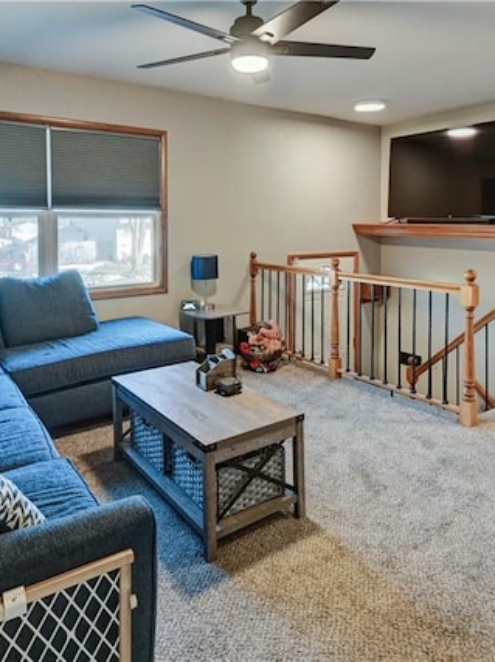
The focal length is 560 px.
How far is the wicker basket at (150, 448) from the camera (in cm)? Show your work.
Edges: (133, 414), (164, 474)
Real size ~ 33.5 cm
Apparent size = sqrt((164 - 133)**2 + (474 - 414)**2) = 68 px
Depth = focal length * real size / apparent size = 560 * 33.5 / 68 = 275.9 cm
